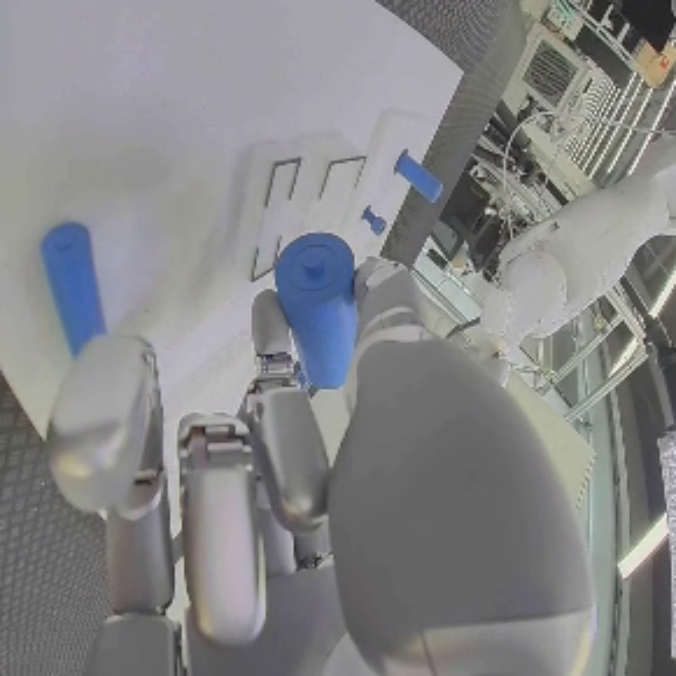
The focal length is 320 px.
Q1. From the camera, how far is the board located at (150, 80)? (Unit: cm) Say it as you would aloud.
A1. Seven centimetres

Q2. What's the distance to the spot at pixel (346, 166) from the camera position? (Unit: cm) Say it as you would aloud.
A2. Sixteen centimetres

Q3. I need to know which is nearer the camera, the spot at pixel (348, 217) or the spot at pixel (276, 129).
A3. The spot at pixel (276, 129)

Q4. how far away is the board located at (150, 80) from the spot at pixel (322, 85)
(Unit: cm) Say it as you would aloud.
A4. Nine centimetres

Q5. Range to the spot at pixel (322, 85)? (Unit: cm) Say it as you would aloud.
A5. Fourteen centimetres

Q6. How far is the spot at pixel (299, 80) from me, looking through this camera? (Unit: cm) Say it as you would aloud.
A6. Twelve centimetres

